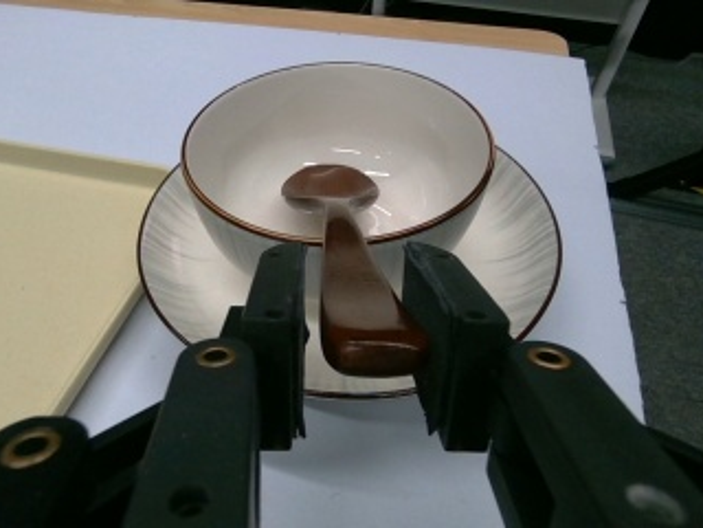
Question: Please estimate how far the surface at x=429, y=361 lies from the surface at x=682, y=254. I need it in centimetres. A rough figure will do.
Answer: 132 cm

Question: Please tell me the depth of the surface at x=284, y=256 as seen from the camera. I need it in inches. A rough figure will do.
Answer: 4 in

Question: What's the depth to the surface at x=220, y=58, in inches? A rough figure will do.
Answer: 15 in

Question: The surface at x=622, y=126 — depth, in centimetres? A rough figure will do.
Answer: 153 cm

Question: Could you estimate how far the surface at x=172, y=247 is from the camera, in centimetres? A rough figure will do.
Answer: 21 cm

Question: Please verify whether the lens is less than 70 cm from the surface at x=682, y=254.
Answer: no

